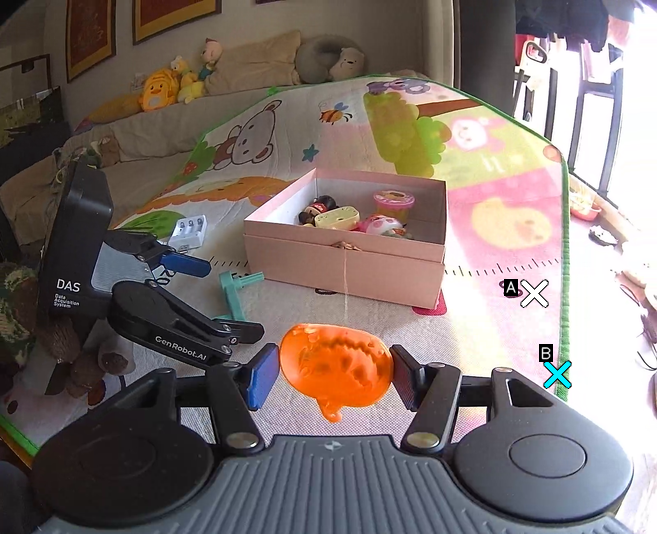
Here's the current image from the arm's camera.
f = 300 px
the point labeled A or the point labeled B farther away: the point labeled A
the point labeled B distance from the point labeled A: 116mm
